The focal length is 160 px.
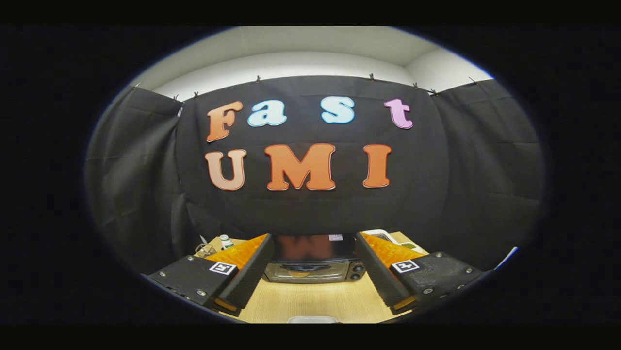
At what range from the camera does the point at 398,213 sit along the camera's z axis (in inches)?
36.51

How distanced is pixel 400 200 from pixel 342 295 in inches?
29.12

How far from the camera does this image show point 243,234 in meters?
0.963

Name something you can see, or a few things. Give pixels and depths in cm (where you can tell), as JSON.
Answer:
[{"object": "white cap", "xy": [224, 238], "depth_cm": 61.3}, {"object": "black toaster oven", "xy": [313, 260], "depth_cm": 48.8}, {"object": "wooden table", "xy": [315, 301]}]

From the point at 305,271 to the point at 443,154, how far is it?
1215 mm

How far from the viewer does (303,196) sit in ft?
3.005

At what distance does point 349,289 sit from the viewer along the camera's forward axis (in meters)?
0.470

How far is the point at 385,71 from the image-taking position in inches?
40.02

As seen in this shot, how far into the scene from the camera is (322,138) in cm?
88.7

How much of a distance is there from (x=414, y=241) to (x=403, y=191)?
0.468 meters

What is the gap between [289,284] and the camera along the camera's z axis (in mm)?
521

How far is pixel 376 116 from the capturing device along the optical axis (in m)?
0.877

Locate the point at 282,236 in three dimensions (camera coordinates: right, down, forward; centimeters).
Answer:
(-14.9, 29.4, 68.4)

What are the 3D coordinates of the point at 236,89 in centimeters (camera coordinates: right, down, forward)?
(-56.8, -77.1, 86.8)

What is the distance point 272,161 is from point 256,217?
412 mm
